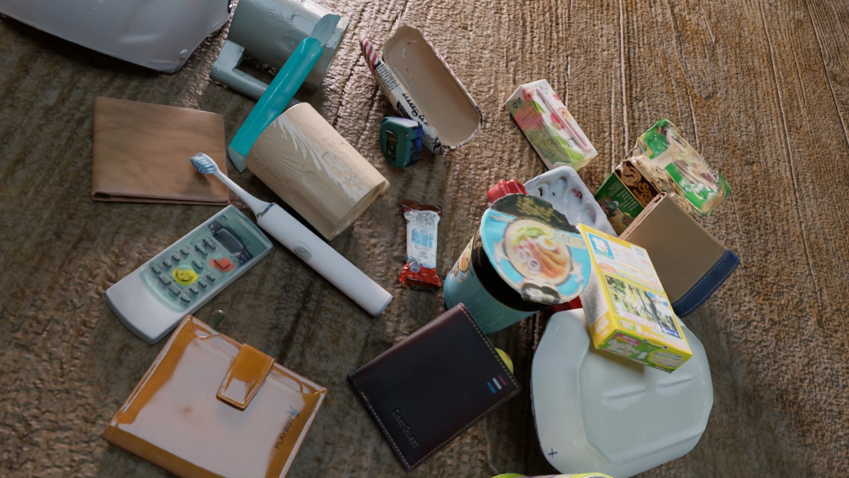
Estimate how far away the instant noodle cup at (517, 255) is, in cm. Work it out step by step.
Edges: (562, 214), (481, 330)
Actual size ≈ 13.4 cm
Size in the image = √((562 - 481)² + (330 - 214)²) = 141 px
Focal length ≈ 610 px
Depth = focal length · actual size / size in the image = 610 · 13.4 / 141 = 58.0 cm
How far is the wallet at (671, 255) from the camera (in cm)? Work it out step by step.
Edges: (638, 215), (714, 291)
Actual size ≈ 11.6 cm
Size in the image = √((714 - 638)² + (291 - 215)²) = 107 px
Depth = focal length · actual size / size in the image = 610 · 11.6 / 107 = 66.1 cm
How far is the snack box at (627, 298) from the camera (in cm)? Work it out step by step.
Edges: (592, 228), (649, 366)
Actual size ≈ 14.0 cm
Size in the image = √((649 - 592)² + (366 - 228)²) = 149 px
Depth = focal length · actual size / size in the image = 610 · 14.0 / 149 = 57.3 cm
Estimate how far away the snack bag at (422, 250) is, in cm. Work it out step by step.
Edges: (422, 203), (419, 289)
Actual size ≈ 8.7 cm
Size in the image = √((422 - 419)² + (289 - 203)²) = 86 px
Depth = focal length · actual size / size in the image = 610 · 8.7 / 86 = 61.7 cm
